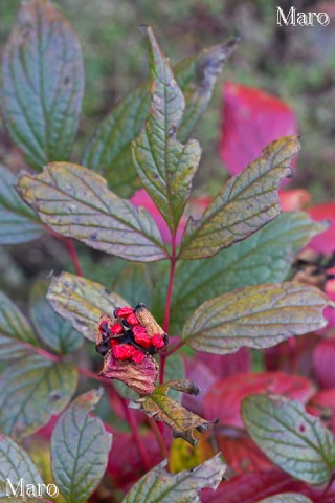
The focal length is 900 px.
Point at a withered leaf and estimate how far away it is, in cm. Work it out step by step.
Location: (242, 203)
Edge pixels: (188, 258), (298, 143)
Size in pixels = √((298 − 188)² + (258 − 143)²) = 159 px
True size ≈ 7.3 cm
Depth = focal length × true size / size in pixels = 900 × 7.3 / 159 = 41.3 cm
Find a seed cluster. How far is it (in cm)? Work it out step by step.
Location: (129, 334)
Edge pixels: (97, 331), (166, 337)
Size in pixels = √((166 − 97)² + (337 − 331)²) = 69 px
True size ≈ 3.0 cm
Depth = focal length × true size / size in pixels = 900 × 3.0 / 69 = 39.1 cm
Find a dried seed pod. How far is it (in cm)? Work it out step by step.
Location: (132, 372)
Edge pixels: (104, 364), (155, 379)
Size in pixels = √((155 − 104)² + (379 − 364)²) = 53 px
True size ≈ 2.3 cm
Depth = focal length × true size / size in pixels = 900 × 2.3 / 53 = 39.1 cm
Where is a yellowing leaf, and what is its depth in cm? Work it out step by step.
Location: (162, 143)
Edge pixels: (148, 27), (173, 228)
Size in pixels = √((173 − 148)² + (228 − 27)²) = 203 px
True size ≈ 9.4 cm
Depth = focal length × true size / size in pixels = 900 × 9.4 / 203 = 41.7 cm
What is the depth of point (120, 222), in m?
0.43
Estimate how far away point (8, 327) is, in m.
0.51
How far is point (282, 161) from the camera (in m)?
0.41
